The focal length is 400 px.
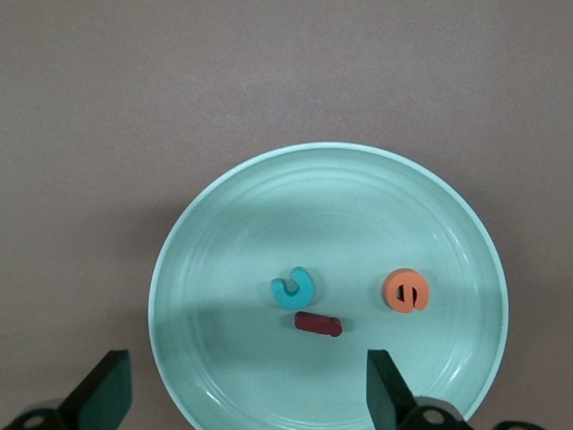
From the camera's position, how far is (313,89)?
23.0 cm

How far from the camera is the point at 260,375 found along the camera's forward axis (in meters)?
0.25

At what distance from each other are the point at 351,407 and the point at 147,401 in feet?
0.42

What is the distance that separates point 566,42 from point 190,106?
21.6 centimetres

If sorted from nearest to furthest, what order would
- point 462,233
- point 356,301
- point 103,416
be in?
point 103,416
point 462,233
point 356,301

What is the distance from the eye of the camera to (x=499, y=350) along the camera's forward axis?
22.4 cm

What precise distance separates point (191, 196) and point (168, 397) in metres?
0.13

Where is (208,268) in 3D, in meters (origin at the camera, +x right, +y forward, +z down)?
(-0.046, 0.237, 0.031)

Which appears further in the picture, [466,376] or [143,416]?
[143,416]

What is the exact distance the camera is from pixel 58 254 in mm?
244

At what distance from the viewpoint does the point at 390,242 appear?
0.779 ft

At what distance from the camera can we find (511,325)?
25.0 centimetres

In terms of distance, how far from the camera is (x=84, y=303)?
24.8 centimetres

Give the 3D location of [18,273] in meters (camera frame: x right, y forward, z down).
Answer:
(-0.168, 0.245, 0.037)

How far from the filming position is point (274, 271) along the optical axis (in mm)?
241

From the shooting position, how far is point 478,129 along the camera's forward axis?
23.3 centimetres

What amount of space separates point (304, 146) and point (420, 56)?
88mm

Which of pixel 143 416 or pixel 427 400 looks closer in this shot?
pixel 427 400

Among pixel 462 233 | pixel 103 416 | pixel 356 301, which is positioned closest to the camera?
pixel 103 416

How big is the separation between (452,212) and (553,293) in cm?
9.1

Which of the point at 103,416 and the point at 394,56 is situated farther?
the point at 394,56

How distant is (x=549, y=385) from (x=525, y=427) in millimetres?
197

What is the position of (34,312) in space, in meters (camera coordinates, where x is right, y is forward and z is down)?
(-0.160, 0.249, 0.062)
